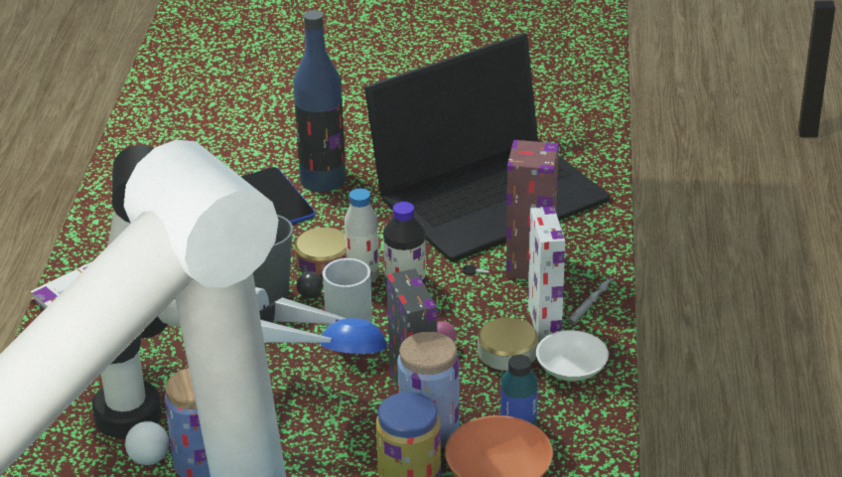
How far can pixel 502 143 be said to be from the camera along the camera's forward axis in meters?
2.875

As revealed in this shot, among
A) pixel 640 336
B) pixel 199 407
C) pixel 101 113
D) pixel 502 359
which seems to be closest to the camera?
pixel 199 407

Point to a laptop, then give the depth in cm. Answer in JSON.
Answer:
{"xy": [463, 145], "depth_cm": 283.4}

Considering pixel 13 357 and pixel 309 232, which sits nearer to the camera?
pixel 13 357

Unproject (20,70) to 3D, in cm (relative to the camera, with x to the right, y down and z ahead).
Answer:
(-101.5, -42.6, 442.1)

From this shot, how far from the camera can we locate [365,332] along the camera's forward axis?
90.88 inches

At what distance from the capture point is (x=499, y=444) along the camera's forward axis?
2.310 meters

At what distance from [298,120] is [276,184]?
124 millimetres

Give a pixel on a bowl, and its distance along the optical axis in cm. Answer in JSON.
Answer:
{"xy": [354, 337], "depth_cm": 229.9}

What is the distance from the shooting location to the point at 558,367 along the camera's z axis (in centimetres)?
244.3

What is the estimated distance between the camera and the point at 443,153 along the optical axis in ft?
9.244

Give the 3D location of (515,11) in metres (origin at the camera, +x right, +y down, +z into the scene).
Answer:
(0.179, -0.429, 3.297)

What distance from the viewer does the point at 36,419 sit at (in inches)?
65.97

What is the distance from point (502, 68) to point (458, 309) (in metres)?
0.471

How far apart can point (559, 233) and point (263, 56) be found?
37.76 inches

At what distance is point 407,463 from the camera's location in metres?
2.207

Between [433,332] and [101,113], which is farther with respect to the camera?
[101,113]

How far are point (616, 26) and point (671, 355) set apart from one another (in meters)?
0.676

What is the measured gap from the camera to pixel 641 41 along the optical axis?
4.489m
